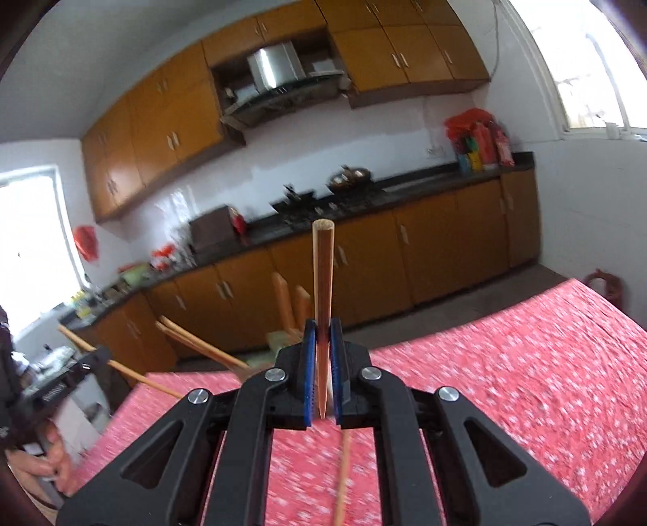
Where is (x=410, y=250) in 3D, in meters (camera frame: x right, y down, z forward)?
(0.511, -0.075, 1.407)

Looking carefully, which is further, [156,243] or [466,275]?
[156,243]

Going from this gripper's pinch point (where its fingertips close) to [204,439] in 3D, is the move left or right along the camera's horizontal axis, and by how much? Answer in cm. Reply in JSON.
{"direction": "left", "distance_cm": 3.5}

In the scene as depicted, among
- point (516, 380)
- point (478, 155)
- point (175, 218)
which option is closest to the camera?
point (516, 380)

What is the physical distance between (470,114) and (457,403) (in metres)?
2.13

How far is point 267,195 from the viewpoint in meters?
1.88

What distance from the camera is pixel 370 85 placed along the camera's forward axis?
127.8 cm

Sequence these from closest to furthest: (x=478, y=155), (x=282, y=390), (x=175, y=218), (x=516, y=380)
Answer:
(x=282, y=390) → (x=516, y=380) → (x=478, y=155) → (x=175, y=218)

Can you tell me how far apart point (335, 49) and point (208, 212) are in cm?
161.4

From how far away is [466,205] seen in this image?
4.272 feet

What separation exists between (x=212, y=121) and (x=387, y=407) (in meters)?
1.81

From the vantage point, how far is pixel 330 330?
110mm

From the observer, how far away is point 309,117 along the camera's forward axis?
1.68 m

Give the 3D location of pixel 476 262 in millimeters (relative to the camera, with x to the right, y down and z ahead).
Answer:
(1006, -4, 1415)

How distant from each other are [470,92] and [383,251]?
1.68 meters

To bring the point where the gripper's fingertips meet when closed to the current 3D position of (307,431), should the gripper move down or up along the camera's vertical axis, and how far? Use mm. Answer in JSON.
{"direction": "down", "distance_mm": 225}

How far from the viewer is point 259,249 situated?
142.6 centimetres

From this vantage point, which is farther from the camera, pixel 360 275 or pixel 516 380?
pixel 360 275

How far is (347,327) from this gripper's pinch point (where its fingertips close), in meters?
1.51

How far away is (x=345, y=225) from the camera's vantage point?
4.501 ft

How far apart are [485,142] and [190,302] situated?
2.35 meters

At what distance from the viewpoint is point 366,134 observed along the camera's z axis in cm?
170.3

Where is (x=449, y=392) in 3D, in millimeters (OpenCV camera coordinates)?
(40, 41, 64)

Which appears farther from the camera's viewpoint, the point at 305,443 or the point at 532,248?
the point at 532,248

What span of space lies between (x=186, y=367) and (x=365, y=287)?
5.008 ft

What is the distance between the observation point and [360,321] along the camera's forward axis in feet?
5.14

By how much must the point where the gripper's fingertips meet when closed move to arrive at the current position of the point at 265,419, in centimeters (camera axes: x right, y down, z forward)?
(-1.7, 0.7, -7.0)
